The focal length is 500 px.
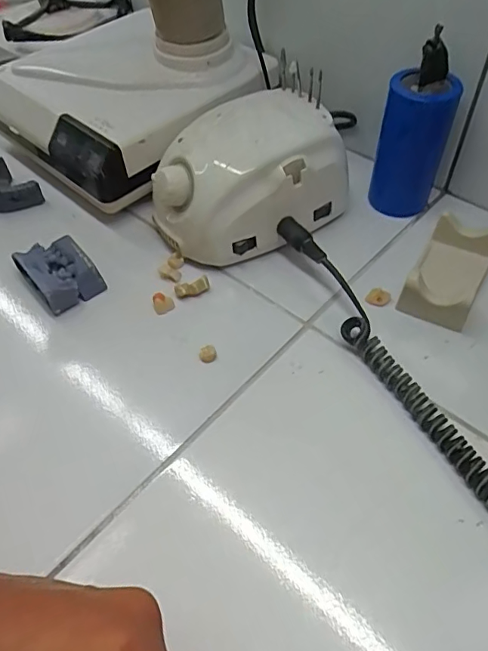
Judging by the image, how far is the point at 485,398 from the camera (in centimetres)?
30.9

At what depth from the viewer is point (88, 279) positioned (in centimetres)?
36.5

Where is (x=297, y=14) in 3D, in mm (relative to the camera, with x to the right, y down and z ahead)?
(44, -258, 413)

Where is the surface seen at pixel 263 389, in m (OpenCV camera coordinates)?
(0.013, 0.042, 0.331)

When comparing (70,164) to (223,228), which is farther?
(70,164)

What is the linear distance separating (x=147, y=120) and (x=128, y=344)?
42.6cm

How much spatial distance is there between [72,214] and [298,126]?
8.21 inches

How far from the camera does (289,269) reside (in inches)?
16.58

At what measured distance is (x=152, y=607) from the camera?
0.674 feet

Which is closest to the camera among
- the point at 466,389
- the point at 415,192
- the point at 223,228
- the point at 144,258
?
the point at 466,389

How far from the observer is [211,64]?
0.420 meters

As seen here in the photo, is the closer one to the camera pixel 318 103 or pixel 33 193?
pixel 318 103

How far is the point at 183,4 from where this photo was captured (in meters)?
0.376

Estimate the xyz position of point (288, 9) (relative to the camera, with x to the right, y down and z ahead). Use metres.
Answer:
(0.037, -0.261, 0.412)

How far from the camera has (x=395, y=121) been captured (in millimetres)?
365

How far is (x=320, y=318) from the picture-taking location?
1.162 ft

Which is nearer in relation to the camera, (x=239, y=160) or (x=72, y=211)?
(x=239, y=160)

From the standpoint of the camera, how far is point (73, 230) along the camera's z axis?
1.445ft

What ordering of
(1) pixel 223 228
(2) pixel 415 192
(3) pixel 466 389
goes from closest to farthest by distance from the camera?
1. (3) pixel 466 389
2. (1) pixel 223 228
3. (2) pixel 415 192

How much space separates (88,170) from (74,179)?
0.037 meters

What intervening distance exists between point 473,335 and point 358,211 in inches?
5.62

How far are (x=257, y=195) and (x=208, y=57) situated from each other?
0.504 ft

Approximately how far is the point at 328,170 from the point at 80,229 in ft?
0.723
